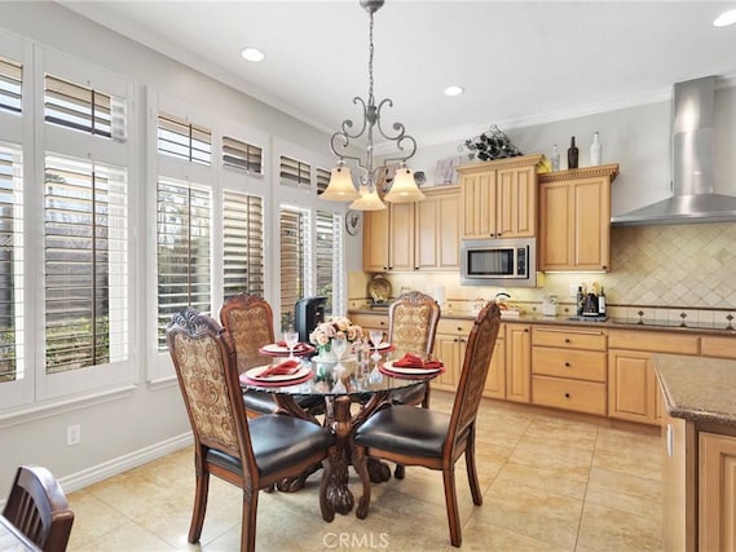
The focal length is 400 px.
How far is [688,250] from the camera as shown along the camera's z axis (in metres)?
3.61

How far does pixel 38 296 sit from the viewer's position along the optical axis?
2198mm

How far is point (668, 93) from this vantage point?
3634 millimetres

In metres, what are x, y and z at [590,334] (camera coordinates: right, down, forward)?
(1.93, 0.51, 3.55)

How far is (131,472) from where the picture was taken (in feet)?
8.60

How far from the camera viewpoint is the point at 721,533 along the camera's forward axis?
118 cm

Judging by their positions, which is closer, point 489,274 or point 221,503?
point 221,503

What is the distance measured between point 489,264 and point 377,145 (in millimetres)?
2137

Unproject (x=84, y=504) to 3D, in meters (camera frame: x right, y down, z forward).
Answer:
(-1.59, 1.29, 2.25)

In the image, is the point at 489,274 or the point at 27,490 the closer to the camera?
the point at 27,490

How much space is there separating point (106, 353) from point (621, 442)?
3806 millimetres

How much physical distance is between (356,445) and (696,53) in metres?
3.65

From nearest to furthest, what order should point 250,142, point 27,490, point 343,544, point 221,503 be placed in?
point 27,490, point 343,544, point 221,503, point 250,142

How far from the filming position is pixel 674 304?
368 centimetres

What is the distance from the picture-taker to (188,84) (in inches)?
119

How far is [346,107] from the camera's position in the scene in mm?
3962

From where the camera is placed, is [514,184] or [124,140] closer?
[124,140]

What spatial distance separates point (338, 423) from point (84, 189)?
2.05m

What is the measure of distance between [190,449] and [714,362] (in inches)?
126

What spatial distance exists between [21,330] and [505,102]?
13.5 feet

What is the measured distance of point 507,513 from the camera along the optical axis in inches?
87.7

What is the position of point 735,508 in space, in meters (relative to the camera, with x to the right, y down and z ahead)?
(1.04, 0.66, 1.16)

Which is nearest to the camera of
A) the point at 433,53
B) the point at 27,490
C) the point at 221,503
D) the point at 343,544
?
the point at 27,490
